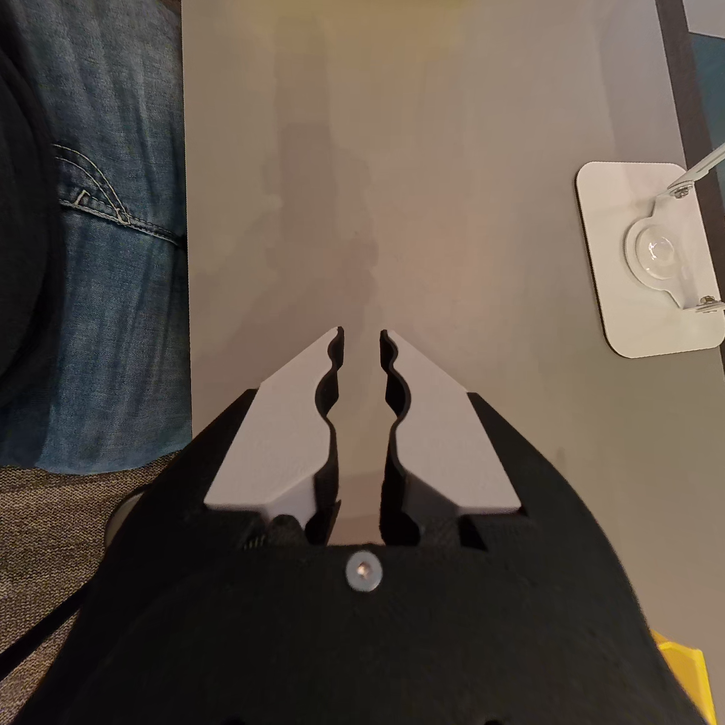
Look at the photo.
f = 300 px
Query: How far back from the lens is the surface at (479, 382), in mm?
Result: Around 298 mm
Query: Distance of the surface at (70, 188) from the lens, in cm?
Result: Around 24.2 cm
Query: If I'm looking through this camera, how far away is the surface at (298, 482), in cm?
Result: Around 6.7 cm
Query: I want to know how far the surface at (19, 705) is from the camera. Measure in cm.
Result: Around 75.0 cm
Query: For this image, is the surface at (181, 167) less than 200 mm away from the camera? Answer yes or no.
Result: No
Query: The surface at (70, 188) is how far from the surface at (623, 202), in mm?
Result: Around 546 mm
